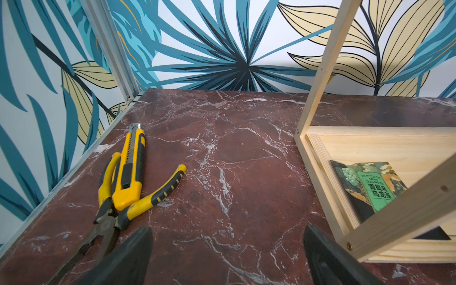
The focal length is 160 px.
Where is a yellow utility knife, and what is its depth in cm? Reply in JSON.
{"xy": [129, 172], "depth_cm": 21.2}
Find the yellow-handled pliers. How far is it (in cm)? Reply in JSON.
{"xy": [110, 225], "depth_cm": 17.3}
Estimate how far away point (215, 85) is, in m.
0.433
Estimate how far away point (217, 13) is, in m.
0.337
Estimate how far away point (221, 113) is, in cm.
34.3
